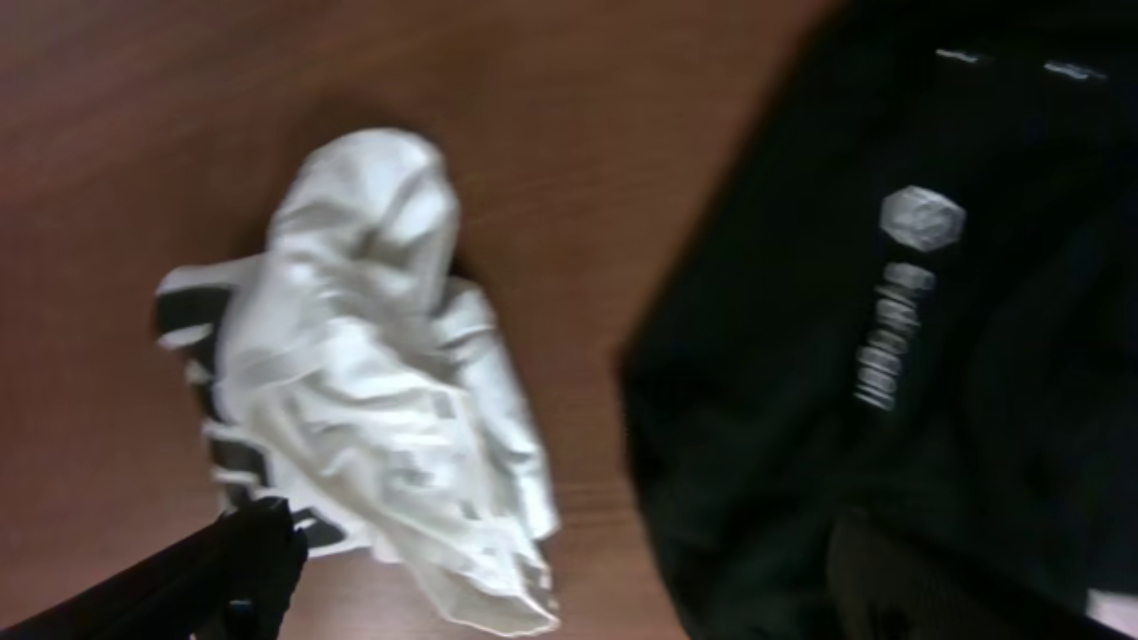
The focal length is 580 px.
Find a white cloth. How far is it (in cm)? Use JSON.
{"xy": [358, 383], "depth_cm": 26.0}
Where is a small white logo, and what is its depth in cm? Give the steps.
Location: (921, 216)
Edge pixels: (911, 245), (931, 192)
Apparent span = √((931 - 911)² + (245 - 192)²) = 57 px
Physical span ≈ 2.3 cm
Distance = focal length × physical span / apparent span = 580 × 2.3 / 57 = 23.4 cm
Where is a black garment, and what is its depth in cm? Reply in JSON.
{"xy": [957, 98], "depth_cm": 22.3}
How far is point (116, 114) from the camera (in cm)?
36.2
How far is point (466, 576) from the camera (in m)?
0.317
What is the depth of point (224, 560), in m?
0.075
